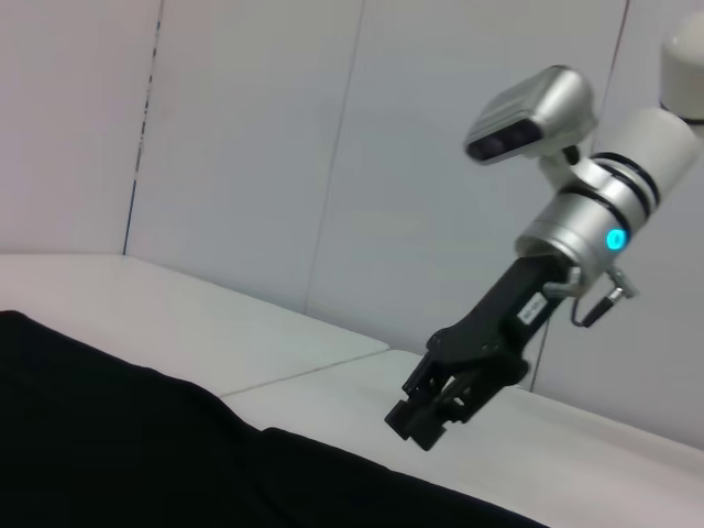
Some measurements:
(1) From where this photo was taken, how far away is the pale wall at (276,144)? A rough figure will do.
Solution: About 1024 mm
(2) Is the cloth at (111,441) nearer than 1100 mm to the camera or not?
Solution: Yes
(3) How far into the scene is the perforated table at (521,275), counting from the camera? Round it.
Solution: I don't see any perforated table in this image.
